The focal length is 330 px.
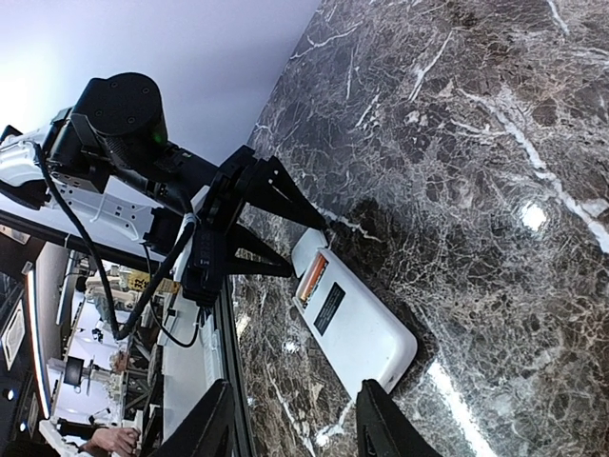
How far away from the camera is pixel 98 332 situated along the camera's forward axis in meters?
3.15

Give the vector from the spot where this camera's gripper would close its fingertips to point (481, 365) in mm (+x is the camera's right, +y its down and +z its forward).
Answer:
(88, 13, 36)

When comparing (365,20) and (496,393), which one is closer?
(496,393)

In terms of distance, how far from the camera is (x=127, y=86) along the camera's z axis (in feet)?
0.66

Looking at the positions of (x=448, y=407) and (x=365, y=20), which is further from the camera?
(x=365, y=20)

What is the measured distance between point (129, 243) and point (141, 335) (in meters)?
2.83

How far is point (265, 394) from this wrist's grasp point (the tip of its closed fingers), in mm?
240

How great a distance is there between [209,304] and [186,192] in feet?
0.33

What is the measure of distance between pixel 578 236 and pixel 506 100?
93 millimetres

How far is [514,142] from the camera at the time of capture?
14.5cm

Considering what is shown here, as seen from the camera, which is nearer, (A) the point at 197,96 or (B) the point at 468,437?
(B) the point at 468,437

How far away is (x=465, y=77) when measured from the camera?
18.7 centimetres

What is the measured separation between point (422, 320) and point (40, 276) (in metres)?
5.77

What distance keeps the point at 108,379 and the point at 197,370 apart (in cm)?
302.4

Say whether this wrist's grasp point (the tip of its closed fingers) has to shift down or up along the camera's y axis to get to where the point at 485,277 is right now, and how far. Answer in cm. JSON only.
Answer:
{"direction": "up", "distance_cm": 2.8}

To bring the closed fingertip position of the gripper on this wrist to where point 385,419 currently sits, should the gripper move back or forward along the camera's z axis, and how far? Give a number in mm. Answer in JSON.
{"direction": "back", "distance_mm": 25}

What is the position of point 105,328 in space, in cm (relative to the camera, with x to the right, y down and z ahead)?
(-221.4, 115.5, 323.2)

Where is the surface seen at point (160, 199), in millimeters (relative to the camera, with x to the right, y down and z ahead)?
(-120, -27, 273)

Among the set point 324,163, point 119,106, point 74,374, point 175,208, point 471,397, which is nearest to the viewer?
point 471,397

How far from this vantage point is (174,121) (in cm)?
67.3

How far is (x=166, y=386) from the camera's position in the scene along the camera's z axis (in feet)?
2.46

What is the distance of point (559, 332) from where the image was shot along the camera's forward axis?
0.331ft

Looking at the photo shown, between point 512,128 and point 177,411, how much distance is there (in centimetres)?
73.4

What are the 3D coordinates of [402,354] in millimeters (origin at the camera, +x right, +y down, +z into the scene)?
(57, 67, 159)

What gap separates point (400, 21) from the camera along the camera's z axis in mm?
279

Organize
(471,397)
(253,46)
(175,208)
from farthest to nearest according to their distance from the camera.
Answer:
(253,46) → (175,208) → (471,397)

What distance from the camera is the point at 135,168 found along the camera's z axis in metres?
0.24
